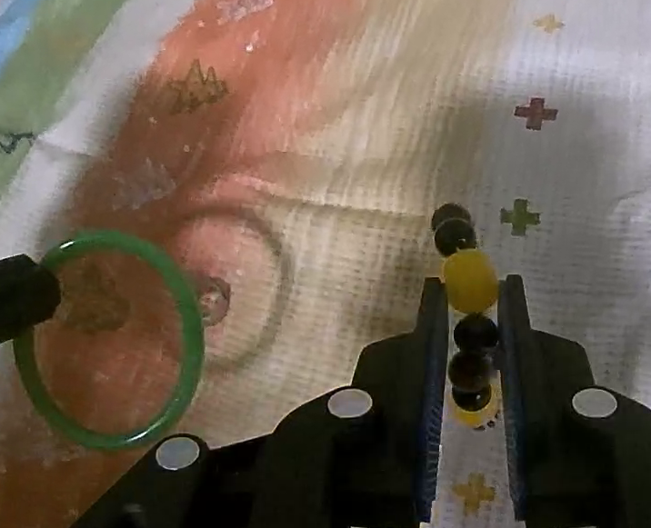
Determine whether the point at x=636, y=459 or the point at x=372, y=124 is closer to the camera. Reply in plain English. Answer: Comparing how far the point at x=636, y=459 and the point at x=372, y=124 are from the camera, the nearer is the point at x=636, y=459.
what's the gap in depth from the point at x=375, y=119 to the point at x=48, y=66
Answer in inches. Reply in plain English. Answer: Relative to the point at x=375, y=119, the point at x=48, y=66 is further back by 3.9 inches.
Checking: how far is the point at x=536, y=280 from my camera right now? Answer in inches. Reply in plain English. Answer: The depth of the point at x=536, y=280 is 8.2 inches.
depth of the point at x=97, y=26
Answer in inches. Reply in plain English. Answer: Looking through the camera, the point at x=97, y=26 is about 14.2 inches away.
